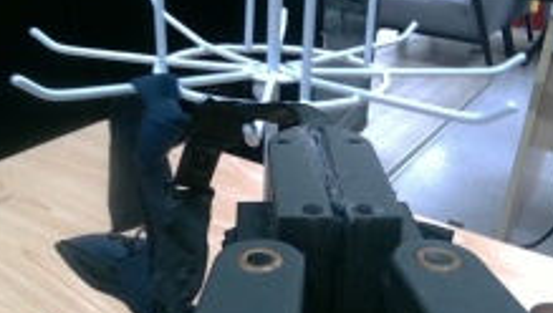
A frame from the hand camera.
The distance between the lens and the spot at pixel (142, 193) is nineteen centimetres.
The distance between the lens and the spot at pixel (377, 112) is two hundred fifty centimetres.
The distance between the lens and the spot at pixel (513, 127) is two hundred thirty-nine centimetres.
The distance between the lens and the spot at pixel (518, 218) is one hundred seventy-one centimetres.
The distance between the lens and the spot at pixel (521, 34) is three hundred eighty-two centimetres.
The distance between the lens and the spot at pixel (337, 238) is eight centimetres.
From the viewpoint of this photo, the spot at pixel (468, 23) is three hundred one centimetres away.
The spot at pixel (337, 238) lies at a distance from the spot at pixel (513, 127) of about two hundred fifty-three centimetres.
